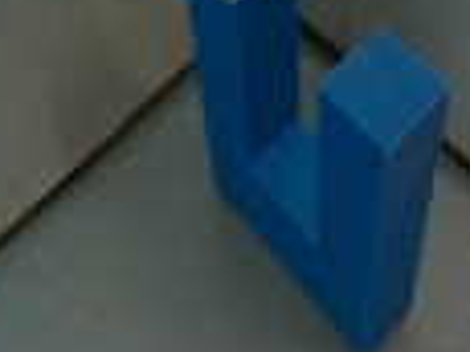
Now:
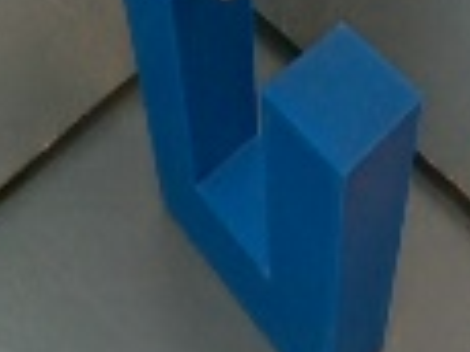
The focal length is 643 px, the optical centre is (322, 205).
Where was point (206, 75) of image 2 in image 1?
[260, 70]
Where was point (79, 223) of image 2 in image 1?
[141, 201]
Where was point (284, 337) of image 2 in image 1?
[327, 295]
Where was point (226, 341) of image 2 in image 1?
[275, 301]
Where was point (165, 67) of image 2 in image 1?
[226, 64]
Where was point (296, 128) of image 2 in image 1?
[347, 115]
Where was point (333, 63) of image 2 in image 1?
[375, 60]
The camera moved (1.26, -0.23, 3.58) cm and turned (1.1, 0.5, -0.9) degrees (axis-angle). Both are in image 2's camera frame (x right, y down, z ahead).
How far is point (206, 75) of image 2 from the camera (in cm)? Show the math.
Match in image 1: (260, 70)
Lens distortion: small, but non-square pixels can throw off triangulation
Depth by eye ~ 21.0 cm
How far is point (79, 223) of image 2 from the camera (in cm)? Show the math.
Match in image 1: (141, 201)
Lens distortion: small
With the camera's turn undone = (141, 201) rotated by (-1.1, -0.5, 0.9) degrees = (135, 210)
Disparity in x = 135 - 79 = 56 px
Pixels from centre = 135 - 322 = -187 px
Depth = (focal length * move right - pixels from centre * move ahead) / disparity = (643 * 1.26 - (-187) * 3.58) / 56 = (810.18 - (-669.46)) / 56 = 1479.64 / 56 = 26.4 cm
